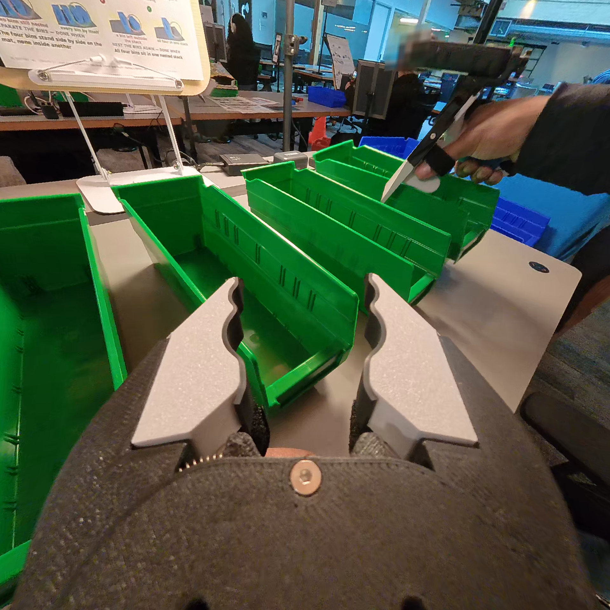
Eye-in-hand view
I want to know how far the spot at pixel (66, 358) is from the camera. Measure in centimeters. 24.5 cm, roughly.
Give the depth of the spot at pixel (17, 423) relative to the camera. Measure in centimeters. It's 20.3 cm away.
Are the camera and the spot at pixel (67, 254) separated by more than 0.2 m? Yes
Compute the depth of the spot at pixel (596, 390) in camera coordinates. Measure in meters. It's about 1.377 m away.
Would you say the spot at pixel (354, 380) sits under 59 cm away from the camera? Yes
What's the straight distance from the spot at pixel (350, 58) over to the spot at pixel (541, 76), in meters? approx 4.425 m
